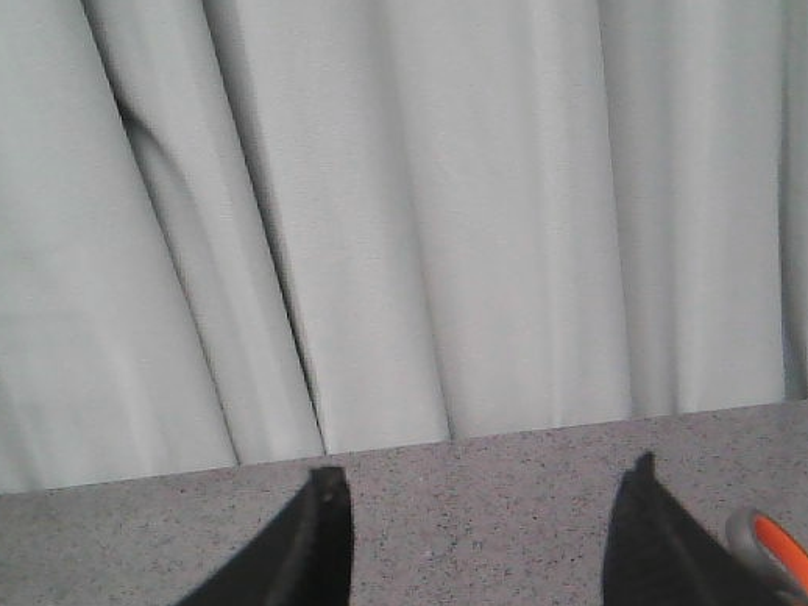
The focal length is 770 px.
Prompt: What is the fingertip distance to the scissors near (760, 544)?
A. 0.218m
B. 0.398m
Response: A

